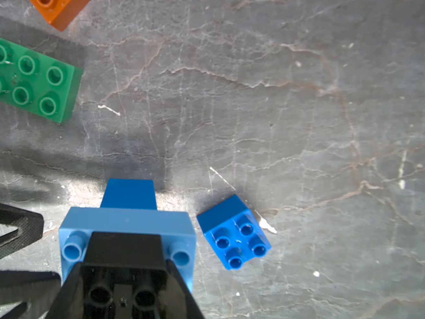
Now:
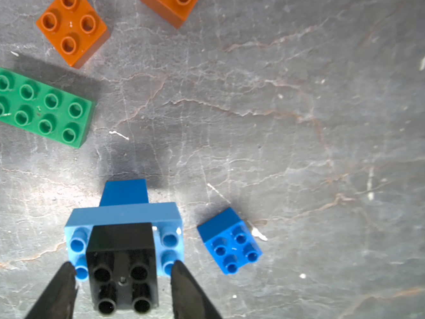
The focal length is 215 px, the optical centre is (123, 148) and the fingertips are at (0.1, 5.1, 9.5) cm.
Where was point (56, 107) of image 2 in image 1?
[32, 73]
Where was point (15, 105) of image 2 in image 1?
out of view
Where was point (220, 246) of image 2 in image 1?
[222, 237]
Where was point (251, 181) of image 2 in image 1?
[261, 165]
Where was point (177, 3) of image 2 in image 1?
out of view
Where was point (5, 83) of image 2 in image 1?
out of view
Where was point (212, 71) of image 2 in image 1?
[217, 33]
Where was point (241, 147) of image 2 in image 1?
[250, 125]
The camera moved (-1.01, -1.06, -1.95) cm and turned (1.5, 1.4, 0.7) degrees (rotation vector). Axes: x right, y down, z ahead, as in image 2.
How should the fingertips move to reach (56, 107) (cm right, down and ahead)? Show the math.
Match in image 1: (32, 73)
Lens distortion: small
With the camera's turn undone = (32, 73) rotated by (-1.5, -1.4, -0.7) degrees = (26, 80)
Parallax in x = 26 - 56 = -30 px
Pixels from centre = 26 - 123 = -97 px
Depth = (focal length × move right - pixels from centre × move ahead) / parallax = (215 × (-1.01) - (-97) × (-1.95)) / (-30) = (-217.15 - 189.15) / (-30) = -406.3 / (-30) = 13.5 cm
Right of the camera ≈ -4.2 cm
Down from the camera ≈ -2.4 cm
From the fingertips = (right, down, depth) - fingertips = (-4.2, -2.4, 13.5) - (0.1, 5.1, 9.5) = (-4.3, -7.5, 4.0) cm
Would the fingertips close on that exact spot? no
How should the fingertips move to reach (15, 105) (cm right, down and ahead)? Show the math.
Match in image 1: out of view, so can't triangulate
Estimated depth ≈ 14.2 cm
Right of the camera ≈ -7.1 cm
Down from the camera ≈ -2.6 cm
From the fingertips = (right, down, depth) - fingertips = (-7.1, -2.6, 14.2) - (0.1, 5.1, 9.5) = (-7.2, -7.7, 4.7) cm
Would the fingertips close on that exact spot? no
